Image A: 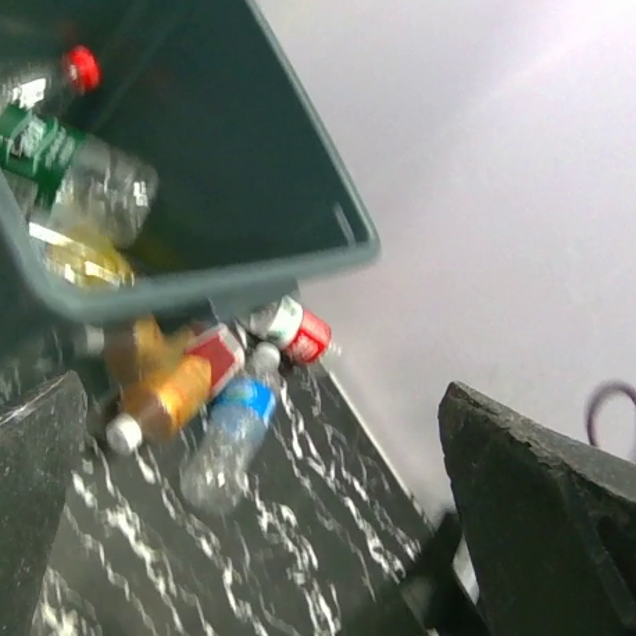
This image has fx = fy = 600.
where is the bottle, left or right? Left
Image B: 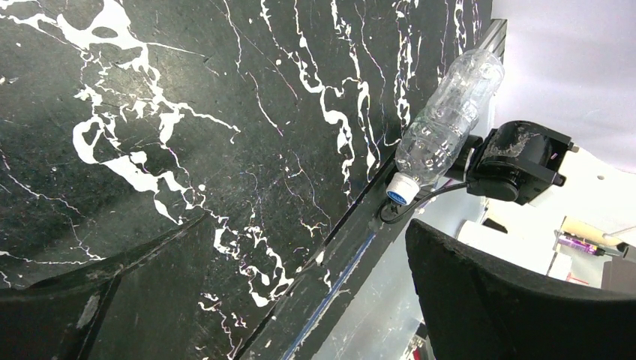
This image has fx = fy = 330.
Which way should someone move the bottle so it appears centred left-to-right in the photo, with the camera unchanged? Left
